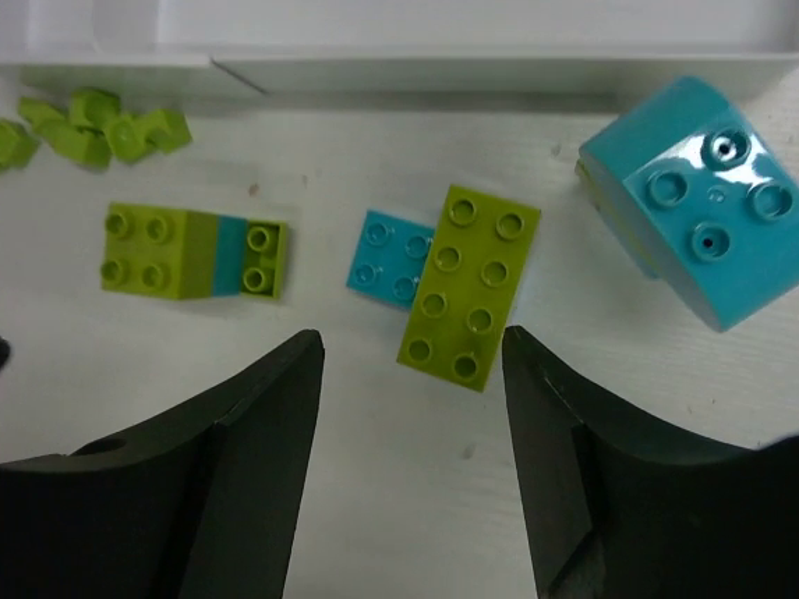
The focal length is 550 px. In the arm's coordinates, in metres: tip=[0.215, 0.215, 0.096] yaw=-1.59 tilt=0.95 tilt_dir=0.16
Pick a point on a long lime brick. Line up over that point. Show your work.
Long lime brick: pixel (463, 286)
Spot straight below the gripper: (440, 332)
Offset right in the image ~ 0.009 m
Offset up in the image ~ 0.015 m
Image right, in the arm's axes = (cos(yaw), sin(yaw)) = (cos(-1.59), sin(-1.59)) = (-0.019, -1.000)
Image up, in the arm's axes = (-sin(yaw), cos(yaw)) = (1.000, -0.019)
Move = offset right * image right + offset up * image up = 0.009 * (-0.019, -1.000) + 0.015 * (1.000, -0.019) = (0.015, -0.009) m
Target = tip + move = (0.215, 0.215) + (0.015, -0.009) = (0.230, 0.206) m
Distance to move = sqrt(0.015**2 + (-0.009)**2) = 0.017 m
Already lined up (within 0.02 m)? 0.017 < 0.02, so yes
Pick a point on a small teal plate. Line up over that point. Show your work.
Small teal plate: pixel (391, 255)
Spot straight below the gripper: (440, 332)
Offset right in the image ~ -0.023 m
Offset up in the image ~ 0.028 m
Image right, in the arm's axes = (cos(yaw), sin(yaw)) = (cos(-1.59), sin(-1.59)) = (-0.019, -1.000)
Image up, in the arm's axes = (-sin(yaw), cos(yaw)) = (1.000, -0.019)
Move = offset right * image right + offset up * image up = -0.023 * (-0.019, -1.000) + 0.028 * (1.000, -0.019) = (0.028, 0.022) m
Target = tip + move = (0.215, 0.215) + (0.028, 0.022) = (0.243, 0.237) m
Distance to move = sqrt(0.028**2 + 0.022**2) = 0.036 m
Already lined up (within 0.02 m)? 0.036 >= 0.02, so no
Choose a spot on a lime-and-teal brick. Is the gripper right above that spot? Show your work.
Lime-and-teal brick: pixel (191, 254)
Spot straight below the gripper: (440, 332)
Offset right in the image ~ -0.084 m
Offset up in the image ~ 0.026 m
Image right, in the arm's axes = (cos(yaw), sin(yaw)) = (cos(-1.59), sin(-1.59)) = (-0.019, -1.000)
Image up, in the arm's axes = (-sin(yaw), cos(yaw)) = (1.000, -0.019)
Move = offset right * image right + offset up * image up = -0.084 * (-0.019, -1.000) + 0.026 * (1.000, -0.019) = (0.028, 0.084) m
Target = tip + move = (0.215, 0.215) + (0.028, 0.084) = (0.243, 0.299) m
Distance to move = sqrt(0.028**2 + 0.084**2) = 0.089 m
Lined up (within 0.02 m)? 0.089 >= 0.02, so no
